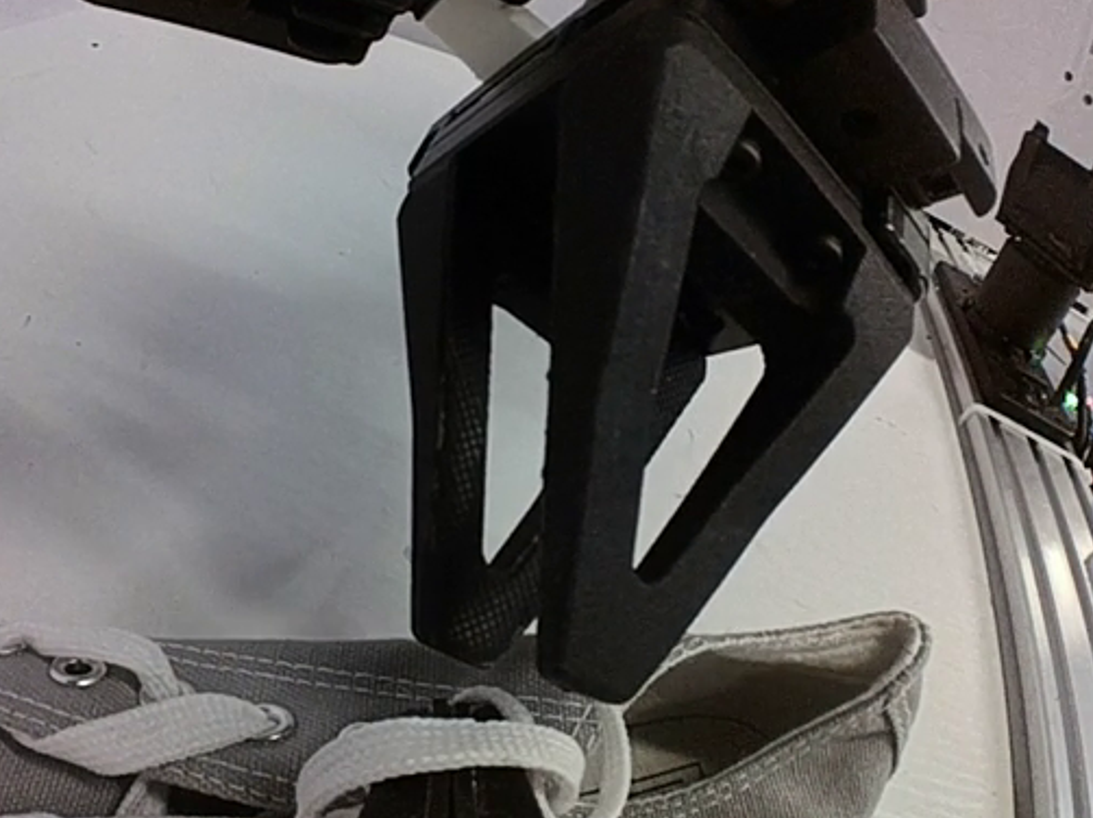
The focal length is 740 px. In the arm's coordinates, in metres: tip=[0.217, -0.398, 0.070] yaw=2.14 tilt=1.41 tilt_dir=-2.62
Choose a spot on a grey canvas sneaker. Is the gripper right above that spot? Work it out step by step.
Grey canvas sneaker: at (38, 758)
Spot straight below the gripper: (460, 729)
Offset right in the picture ≈ -0.060 m
Offset up in the picture ≈ -0.010 m
Picture right, in the arm's axes = (cos(yaw), sin(yaw)) = (cos(2.14), sin(2.14)) = (-0.539, 0.842)
Picture up, in the arm's axes = (-sin(yaw), cos(yaw)) = (-0.842, -0.539)
Move = offset right × picture right + offset up × picture up = -0.060 × (-0.539, 0.842) + (-0.010) × (-0.842, -0.539) = (0.041, -0.045) m
Target = tip + move = (0.217, -0.398) + (0.041, -0.045) = (0.258, -0.443) m
Length of the move = √(0.041² + (-0.045)²) = 0.061 m
Lined up (within 0.02 m)? 0.061 ≥ 0.02, so no
